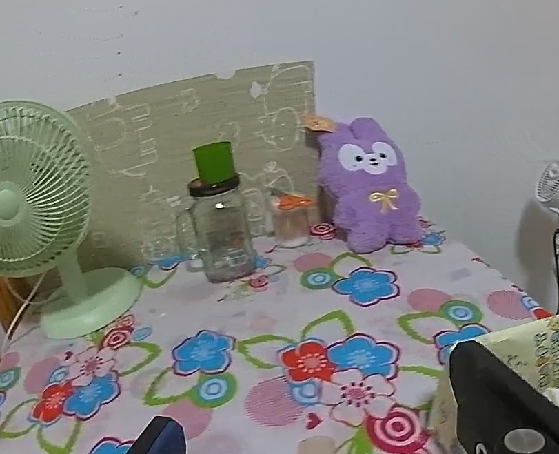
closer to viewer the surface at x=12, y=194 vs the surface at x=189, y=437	The surface at x=189, y=437
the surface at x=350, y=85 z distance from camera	677 mm
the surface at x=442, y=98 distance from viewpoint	711 mm
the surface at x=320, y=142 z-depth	670 mm
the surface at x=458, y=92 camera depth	712 mm
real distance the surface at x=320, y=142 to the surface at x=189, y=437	484 mm
